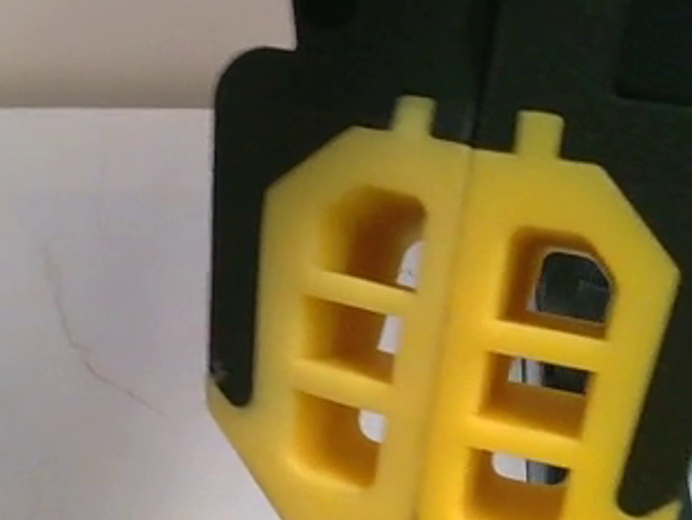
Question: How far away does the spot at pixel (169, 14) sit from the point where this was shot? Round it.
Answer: I'd estimate 72 centimeters.

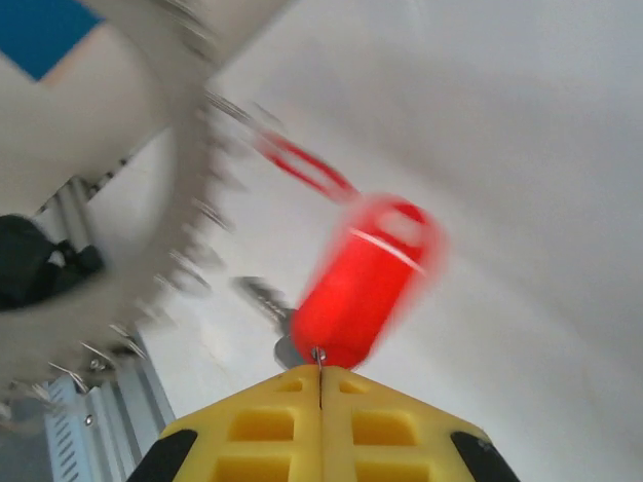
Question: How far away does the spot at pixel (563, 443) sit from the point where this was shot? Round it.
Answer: I'd estimate 21 centimeters.

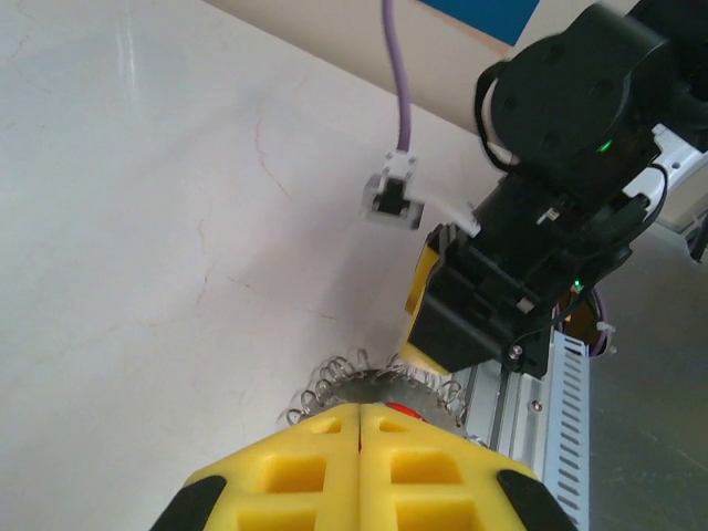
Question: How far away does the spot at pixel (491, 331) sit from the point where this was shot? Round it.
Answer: I'd estimate 26 centimeters.

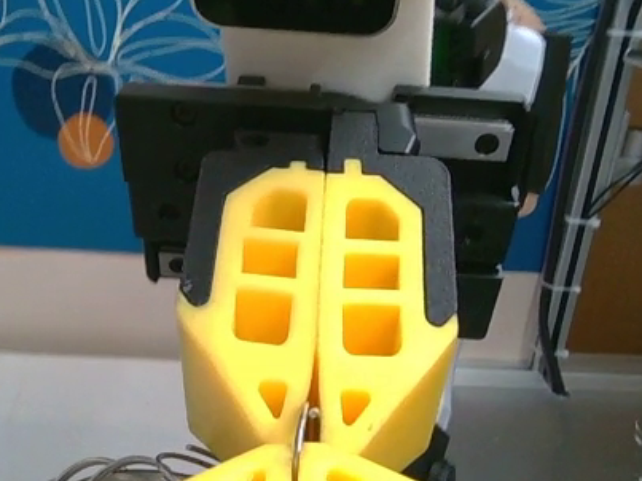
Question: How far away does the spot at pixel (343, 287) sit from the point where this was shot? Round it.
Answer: I'd estimate 11 centimeters.

